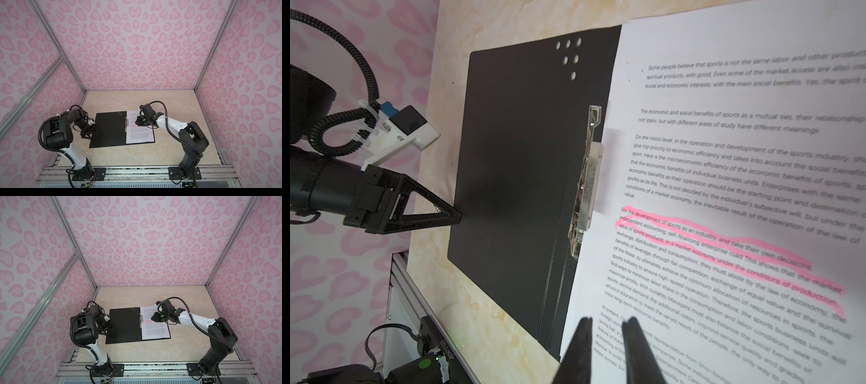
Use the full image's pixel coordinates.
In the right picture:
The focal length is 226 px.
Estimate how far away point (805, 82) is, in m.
0.13
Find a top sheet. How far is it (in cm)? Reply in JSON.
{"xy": [775, 208], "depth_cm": 13.6}
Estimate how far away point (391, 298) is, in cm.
54.3
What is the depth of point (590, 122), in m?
0.21
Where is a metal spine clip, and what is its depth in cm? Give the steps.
Position in the image: (586, 181)
Opposite edges: (575, 258), (599, 106)
Span in the image = √((599 - 575)² + (258 - 106)²) = 154 px
Actual span ≈ 13.7 cm
Distance from the camera = focal length · actual span / span in the image = 226 · 13.7 / 154 = 20.1 cm
